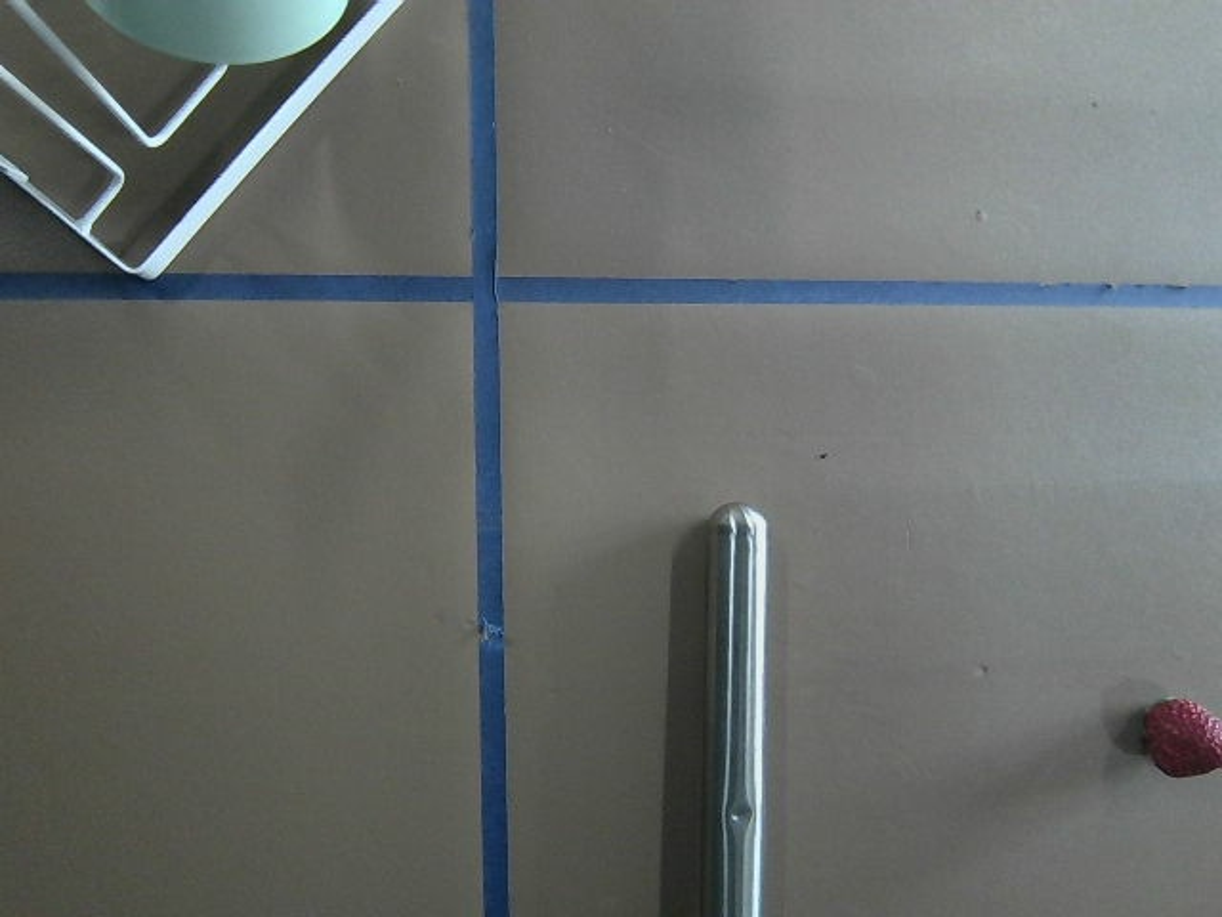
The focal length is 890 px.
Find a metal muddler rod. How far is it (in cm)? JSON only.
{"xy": [739, 530], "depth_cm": 34.4}
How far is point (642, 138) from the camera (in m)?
0.351
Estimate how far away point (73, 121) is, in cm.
32.0
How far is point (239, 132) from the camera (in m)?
0.328
